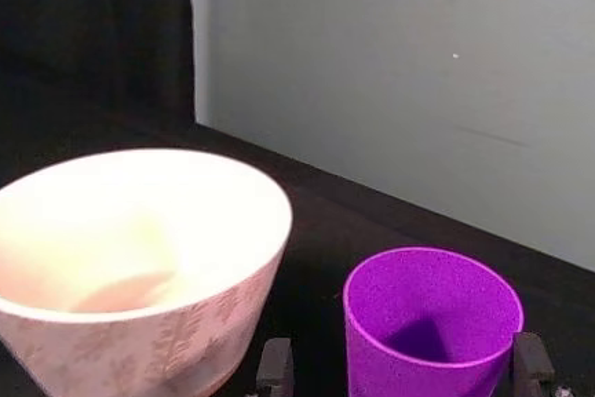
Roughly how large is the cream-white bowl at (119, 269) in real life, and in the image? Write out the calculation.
Physical size ≈ 13.0 cm
Edge pixels: (19, 361), (256, 169)
Apparent size = √((256 − 19)² + (361 − 169)²) = 305 px
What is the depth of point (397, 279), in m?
0.17
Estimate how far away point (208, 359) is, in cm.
21.8
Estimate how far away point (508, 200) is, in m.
0.71
